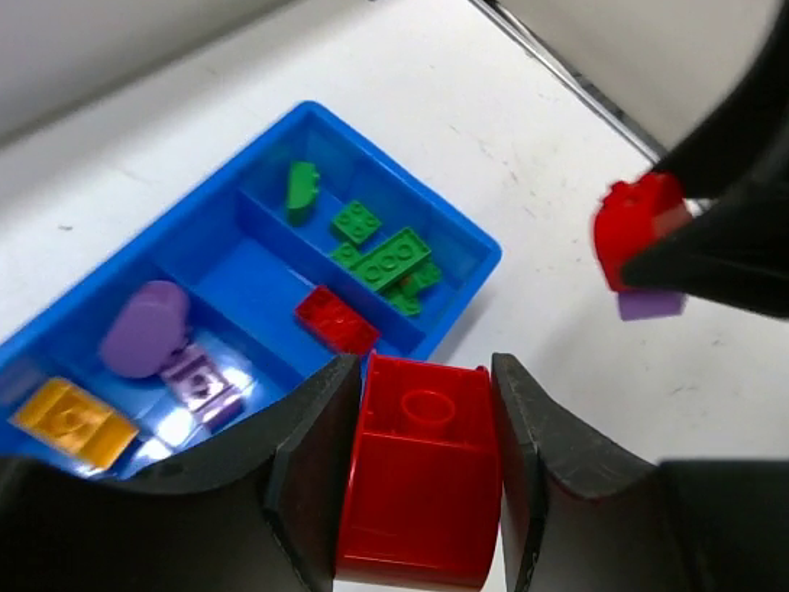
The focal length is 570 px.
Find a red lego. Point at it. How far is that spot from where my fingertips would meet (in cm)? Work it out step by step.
Where the fingertips would meet: pixel (423, 366), depth ≈ 14.9 cm
Red lego: pixel (420, 513), depth ≈ 11.2 cm
Ahead = object depth - fingertip depth = 11.2 - 14.9 = -3.7 cm
Right of the fingertips ≈ 0.1 cm
Down from the fingertips ≈ 2.5 cm
Total distance = √(ahead² + right² + down²) = √((-3.7)² + 0.1² + 2.5²) = 4.5 cm
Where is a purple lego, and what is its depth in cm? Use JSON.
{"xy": [191, 375], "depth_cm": 39.3}
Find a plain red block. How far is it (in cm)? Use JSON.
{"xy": [643, 210], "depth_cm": 27.8}
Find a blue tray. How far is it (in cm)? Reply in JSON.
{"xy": [246, 267], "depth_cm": 46.0}
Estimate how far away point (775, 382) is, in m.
0.609
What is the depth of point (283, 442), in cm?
8.7
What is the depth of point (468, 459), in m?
0.115
